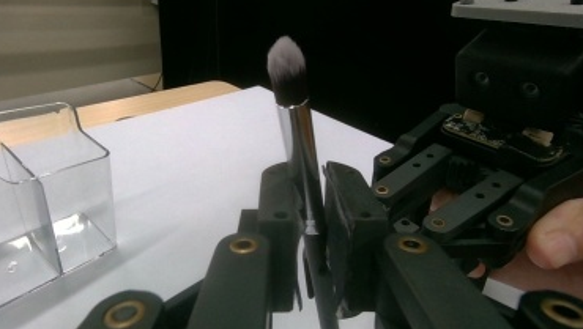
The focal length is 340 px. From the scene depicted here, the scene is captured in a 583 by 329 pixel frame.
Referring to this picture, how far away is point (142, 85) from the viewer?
1.955 metres

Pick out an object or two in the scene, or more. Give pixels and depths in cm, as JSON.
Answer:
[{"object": "makeup brush", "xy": [300, 134], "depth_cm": 8.2}]

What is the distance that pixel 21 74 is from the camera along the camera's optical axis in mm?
1254

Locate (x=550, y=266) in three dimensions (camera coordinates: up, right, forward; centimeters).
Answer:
(-3.7, 9.3, 12.6)

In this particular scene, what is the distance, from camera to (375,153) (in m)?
0.487

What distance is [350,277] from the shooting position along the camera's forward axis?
76 mm

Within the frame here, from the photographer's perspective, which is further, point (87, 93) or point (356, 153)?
point (87, 93)

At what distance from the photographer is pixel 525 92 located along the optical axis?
13.9 centimetres

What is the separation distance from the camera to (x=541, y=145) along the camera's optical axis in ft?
0.466

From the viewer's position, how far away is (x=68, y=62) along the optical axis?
4.527 ft

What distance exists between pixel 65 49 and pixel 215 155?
1340 mm

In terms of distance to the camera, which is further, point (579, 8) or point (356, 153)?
point (356, 153)

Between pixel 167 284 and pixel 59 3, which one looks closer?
pixel 167 284

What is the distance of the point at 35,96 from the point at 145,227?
1475mm

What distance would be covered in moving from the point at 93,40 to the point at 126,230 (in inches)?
58.23

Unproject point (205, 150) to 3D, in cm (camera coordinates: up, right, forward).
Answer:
(1.7, -10.4, 40.9)

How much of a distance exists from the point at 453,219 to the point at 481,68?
0.068 meters

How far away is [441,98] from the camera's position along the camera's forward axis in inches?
36.74
